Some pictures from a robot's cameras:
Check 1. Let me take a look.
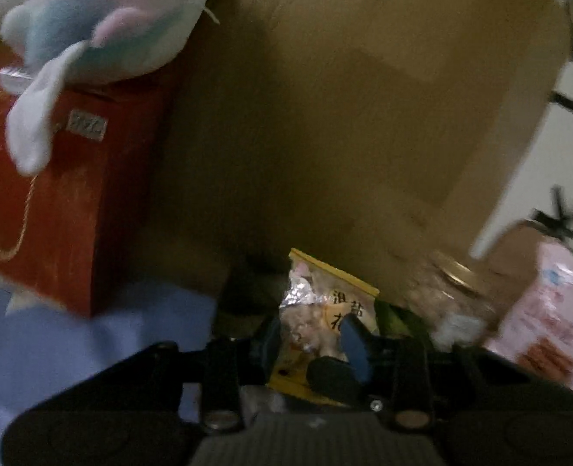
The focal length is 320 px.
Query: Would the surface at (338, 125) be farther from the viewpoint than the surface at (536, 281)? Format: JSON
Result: {"estimate": false}
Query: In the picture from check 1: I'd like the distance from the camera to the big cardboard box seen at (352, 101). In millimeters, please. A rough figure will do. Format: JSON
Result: {"estimate_mm": 295}
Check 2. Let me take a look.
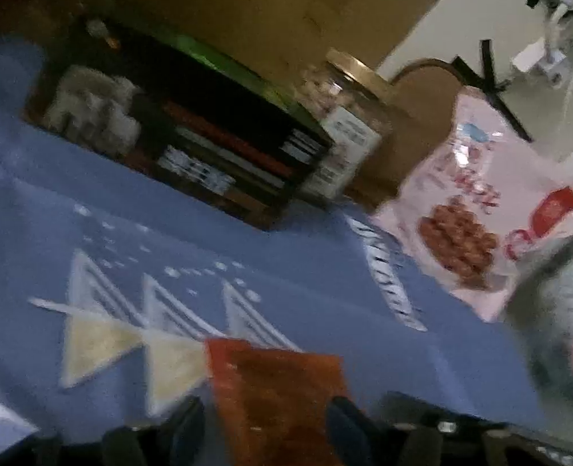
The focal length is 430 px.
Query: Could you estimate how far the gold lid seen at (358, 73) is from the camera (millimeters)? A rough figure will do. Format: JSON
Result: {"estimate_mm": 389}
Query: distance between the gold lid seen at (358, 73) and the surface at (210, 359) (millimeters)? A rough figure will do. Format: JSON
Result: {"estimate_mm": 314}
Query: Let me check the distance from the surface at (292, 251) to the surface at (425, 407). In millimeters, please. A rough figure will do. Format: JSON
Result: {"estimate_mm": 151}
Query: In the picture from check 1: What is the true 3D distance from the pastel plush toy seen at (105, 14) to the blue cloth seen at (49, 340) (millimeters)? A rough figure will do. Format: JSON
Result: {"estimate_mm": 247}
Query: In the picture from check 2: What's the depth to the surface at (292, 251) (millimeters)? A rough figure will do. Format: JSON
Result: {"estimate_mm": 313}
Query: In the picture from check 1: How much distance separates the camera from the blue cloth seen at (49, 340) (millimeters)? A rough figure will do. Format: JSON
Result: {"estimate_mm": 209}
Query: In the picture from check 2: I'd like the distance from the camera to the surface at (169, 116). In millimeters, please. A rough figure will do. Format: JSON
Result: {"estimate_mm": 249}
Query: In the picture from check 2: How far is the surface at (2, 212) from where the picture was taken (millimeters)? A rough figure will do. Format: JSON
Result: {"estimate_mm": 156}
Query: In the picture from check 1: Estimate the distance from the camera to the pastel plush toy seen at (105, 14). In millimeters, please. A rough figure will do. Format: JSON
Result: {"estimate_mm": 141}
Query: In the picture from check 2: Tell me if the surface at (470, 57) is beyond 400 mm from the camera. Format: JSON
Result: {"estimate": true}
